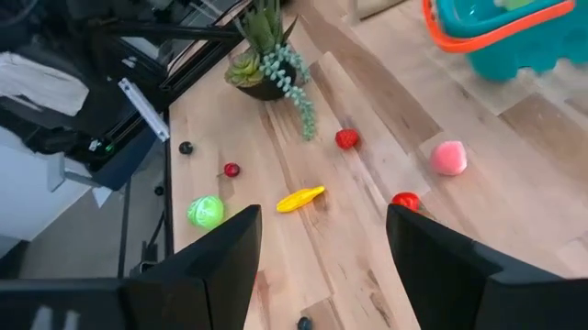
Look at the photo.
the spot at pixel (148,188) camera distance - 225.5 cm
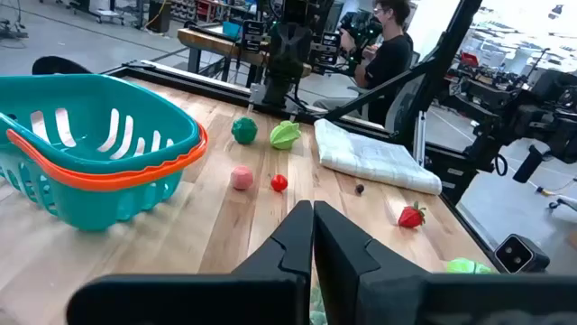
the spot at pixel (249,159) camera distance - 51.4 cm
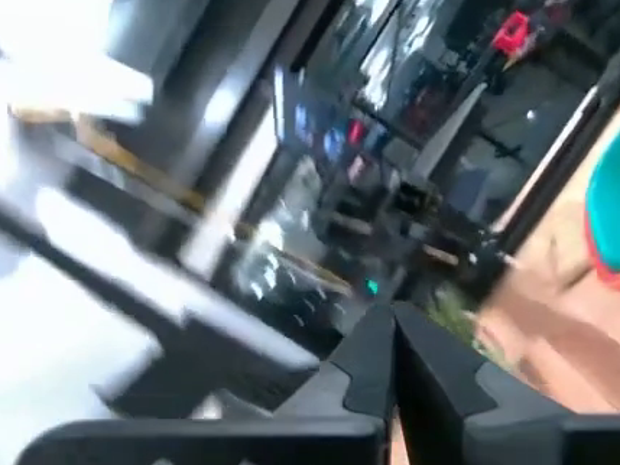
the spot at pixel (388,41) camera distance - 329.5 cm
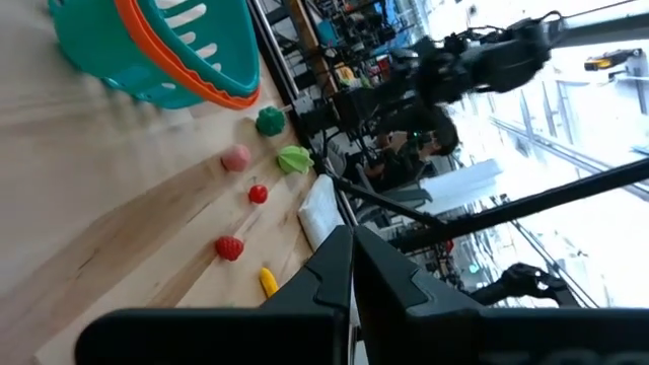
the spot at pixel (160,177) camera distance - 29.7 cm
